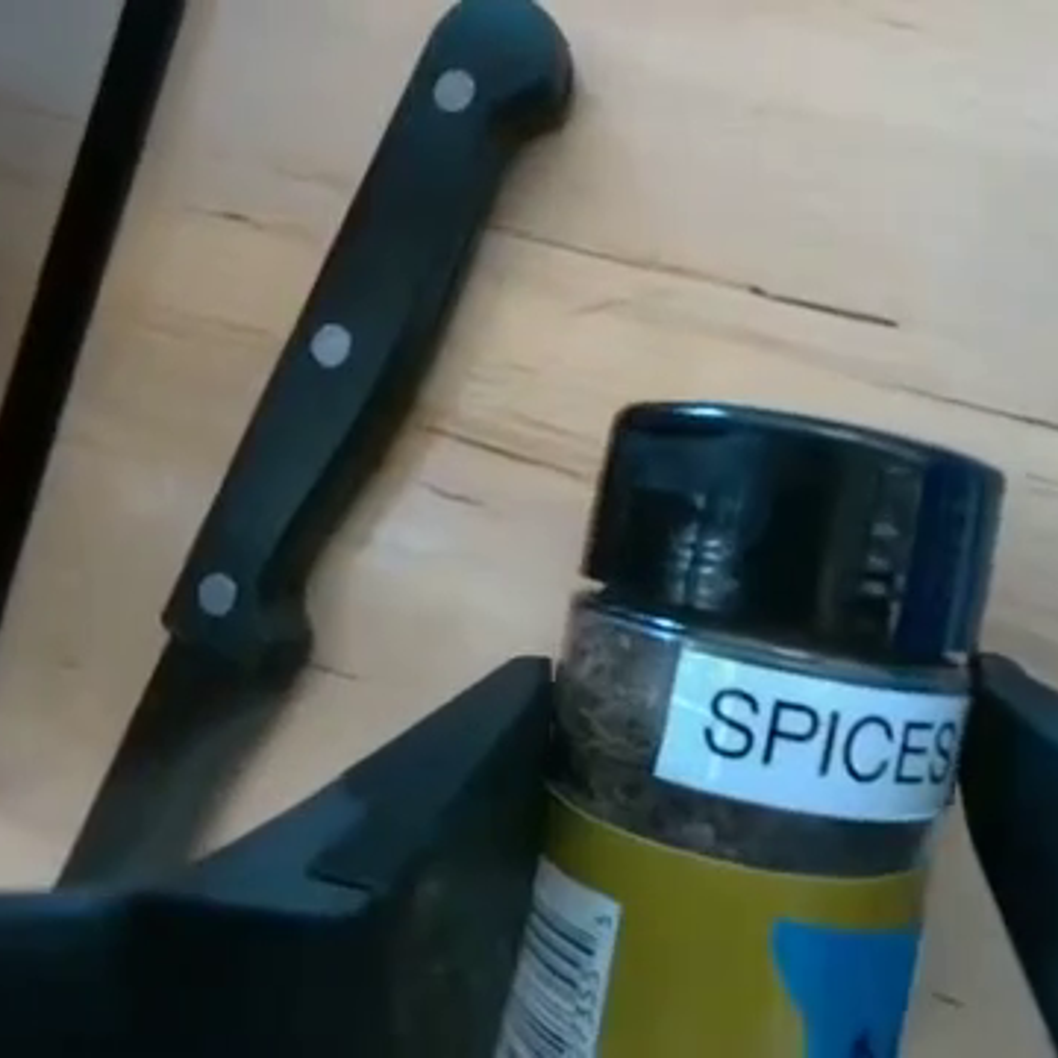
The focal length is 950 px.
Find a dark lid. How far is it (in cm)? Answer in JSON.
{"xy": [797, 527], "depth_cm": 8.3}
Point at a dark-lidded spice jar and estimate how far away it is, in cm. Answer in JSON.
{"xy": [777, 615], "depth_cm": 8.3}
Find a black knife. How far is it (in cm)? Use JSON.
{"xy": [489, 86], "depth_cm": 13.5}
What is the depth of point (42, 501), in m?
0.158
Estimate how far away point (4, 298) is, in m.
0.160
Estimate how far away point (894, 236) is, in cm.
13.0
